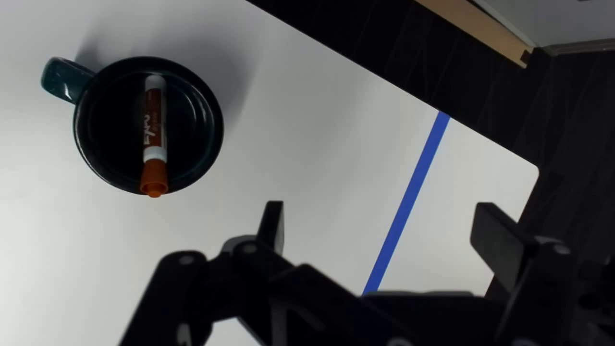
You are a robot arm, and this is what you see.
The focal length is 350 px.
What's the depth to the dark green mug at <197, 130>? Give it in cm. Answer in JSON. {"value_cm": 33.2}
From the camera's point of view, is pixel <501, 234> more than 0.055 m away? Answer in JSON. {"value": true}
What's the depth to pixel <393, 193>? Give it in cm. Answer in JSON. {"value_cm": 48.9}
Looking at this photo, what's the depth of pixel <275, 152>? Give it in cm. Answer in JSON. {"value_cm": 40.7}
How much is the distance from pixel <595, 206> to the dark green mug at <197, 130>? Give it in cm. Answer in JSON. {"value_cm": 254.5}
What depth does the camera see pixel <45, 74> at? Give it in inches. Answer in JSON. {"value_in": 9.8}
